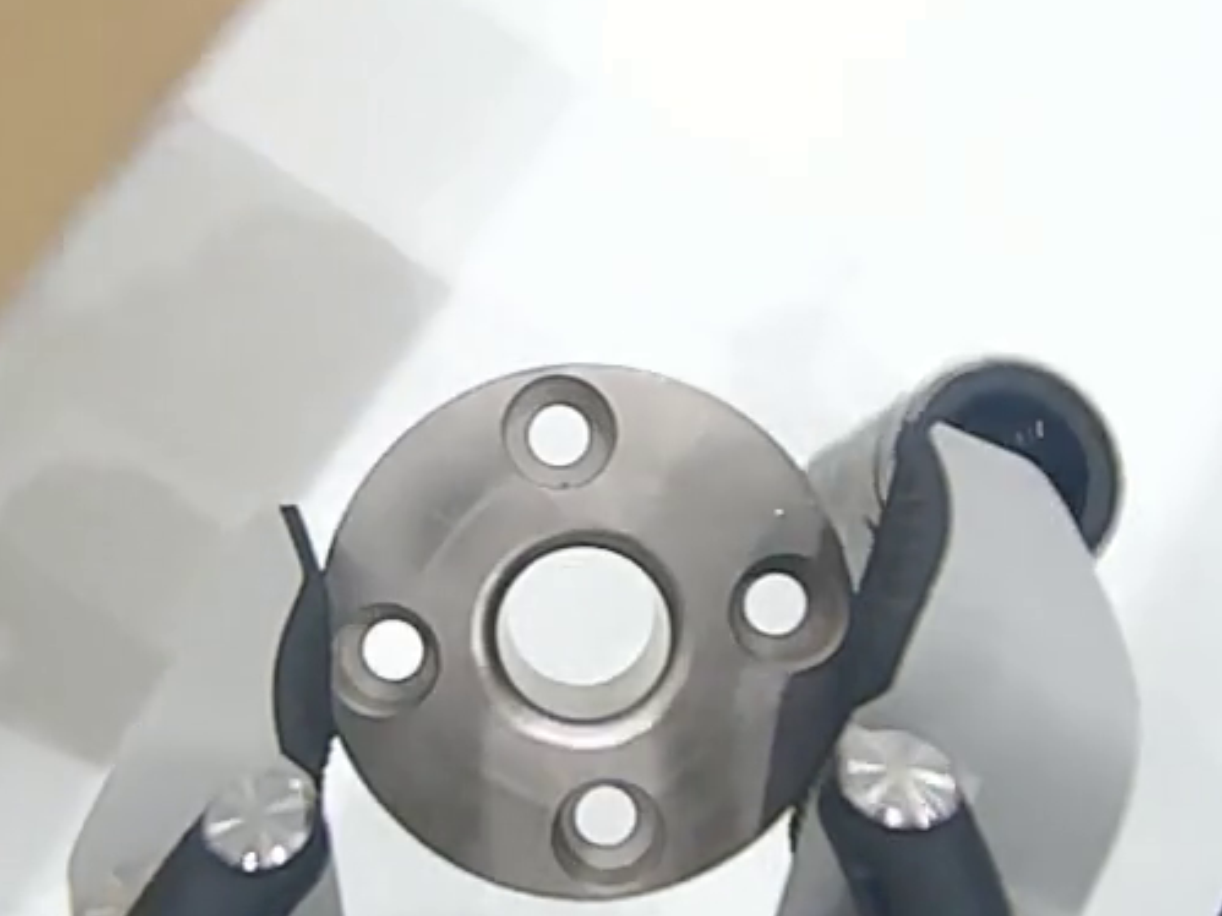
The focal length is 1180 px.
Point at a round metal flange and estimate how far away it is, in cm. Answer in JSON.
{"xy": [611, 780], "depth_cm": 11.4}
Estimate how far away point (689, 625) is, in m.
0.117
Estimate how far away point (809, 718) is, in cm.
11.3
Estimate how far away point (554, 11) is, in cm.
32.5
